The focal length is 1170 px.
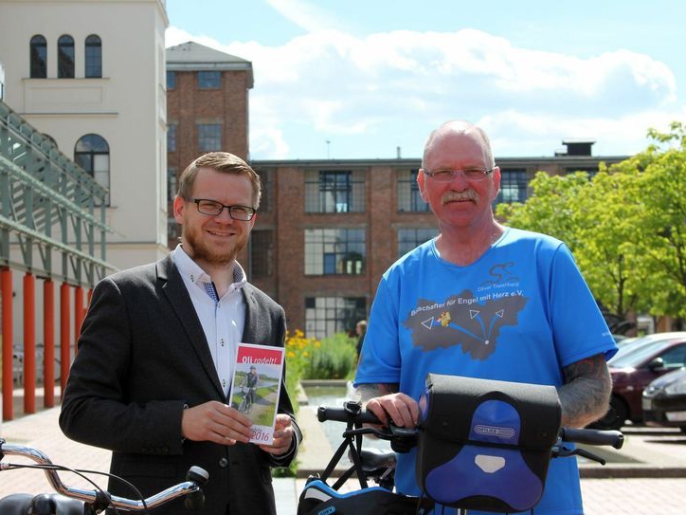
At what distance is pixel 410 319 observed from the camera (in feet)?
11.9

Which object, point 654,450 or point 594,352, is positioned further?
point 654,450

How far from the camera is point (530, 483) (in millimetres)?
2794

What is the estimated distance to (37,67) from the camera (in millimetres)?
40021

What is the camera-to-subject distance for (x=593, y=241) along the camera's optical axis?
150 feet

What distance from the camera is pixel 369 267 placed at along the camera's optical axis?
7543 centimetres

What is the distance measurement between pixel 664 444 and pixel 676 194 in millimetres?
19914

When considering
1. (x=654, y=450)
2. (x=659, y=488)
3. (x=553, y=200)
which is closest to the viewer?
(x=659, y=488)

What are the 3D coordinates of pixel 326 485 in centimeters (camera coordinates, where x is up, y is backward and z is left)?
(-59, -302, 4)

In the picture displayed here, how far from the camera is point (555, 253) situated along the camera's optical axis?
11.7 feet

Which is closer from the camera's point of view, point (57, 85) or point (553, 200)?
point (57, 85)

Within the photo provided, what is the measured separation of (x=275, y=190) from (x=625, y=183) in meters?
38.0

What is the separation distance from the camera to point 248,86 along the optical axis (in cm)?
7463

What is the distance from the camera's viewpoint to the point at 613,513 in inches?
407

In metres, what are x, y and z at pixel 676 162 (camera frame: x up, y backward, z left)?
(2.86, -35.46, -10.06)

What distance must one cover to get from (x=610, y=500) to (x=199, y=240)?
8.29 m

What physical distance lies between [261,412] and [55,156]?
23790 mm

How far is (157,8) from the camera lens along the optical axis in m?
41.1

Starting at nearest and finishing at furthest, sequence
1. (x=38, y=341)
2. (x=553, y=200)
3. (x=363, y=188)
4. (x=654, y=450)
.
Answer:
1. (x=654, y=450)
2. (x=38, y=341)
3. (x=553, y=200)
4. (x=363, y=188)

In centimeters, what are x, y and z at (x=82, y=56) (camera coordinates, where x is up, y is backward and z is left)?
(697, -4034, 902)

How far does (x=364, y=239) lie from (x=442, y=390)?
7352 centimetres

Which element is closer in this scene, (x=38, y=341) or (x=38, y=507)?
(x=38, y=507)

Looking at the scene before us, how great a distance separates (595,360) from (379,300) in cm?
72
